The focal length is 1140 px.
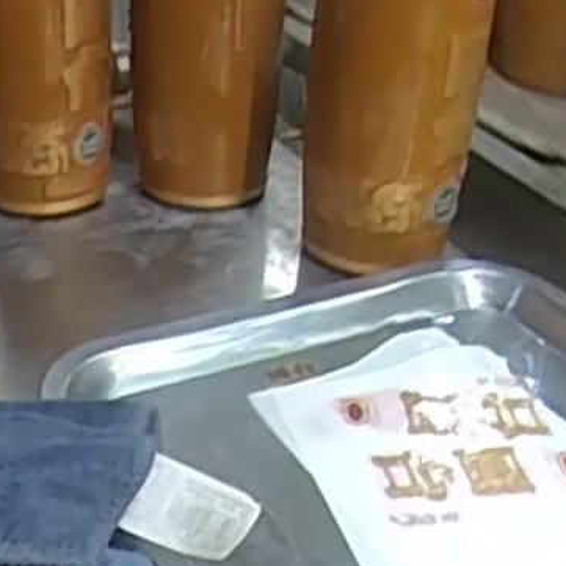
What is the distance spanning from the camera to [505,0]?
85.3 centimetres

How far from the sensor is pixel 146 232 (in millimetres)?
653

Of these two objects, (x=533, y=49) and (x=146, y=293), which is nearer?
(x=146, y=293)

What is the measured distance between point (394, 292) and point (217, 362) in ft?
0.365

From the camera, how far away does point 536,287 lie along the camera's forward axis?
576 millimetres

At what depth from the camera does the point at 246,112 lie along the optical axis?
2.254 ft

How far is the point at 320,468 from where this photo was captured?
45.9 centimetres

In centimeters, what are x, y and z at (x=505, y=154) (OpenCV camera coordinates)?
(12.5, -7.1, 66.8)

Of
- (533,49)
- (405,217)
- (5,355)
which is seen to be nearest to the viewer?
(5,355)

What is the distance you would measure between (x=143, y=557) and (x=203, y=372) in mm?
151

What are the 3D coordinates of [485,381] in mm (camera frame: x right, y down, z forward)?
(91, 45, 525)

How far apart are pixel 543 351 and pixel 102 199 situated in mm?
277

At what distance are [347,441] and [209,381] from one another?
0.074 meters

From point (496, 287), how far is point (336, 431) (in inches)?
5.69

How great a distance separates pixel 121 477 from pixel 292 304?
0.696ft

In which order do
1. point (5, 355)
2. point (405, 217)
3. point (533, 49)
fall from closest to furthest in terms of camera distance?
point (5, 355)
point (405, 217)
point (533, 49)

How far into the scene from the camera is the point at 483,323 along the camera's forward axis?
0.579 metres

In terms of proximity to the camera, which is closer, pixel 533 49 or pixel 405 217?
pixel 405 217

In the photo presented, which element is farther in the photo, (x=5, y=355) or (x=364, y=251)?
(x=364, y=251)

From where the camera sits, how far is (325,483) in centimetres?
45.0

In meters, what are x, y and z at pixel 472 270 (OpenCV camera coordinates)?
(0.095, -0.006, 0.586)

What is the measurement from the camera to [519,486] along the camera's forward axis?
1.507 feet

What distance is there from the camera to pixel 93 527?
349 millimetres
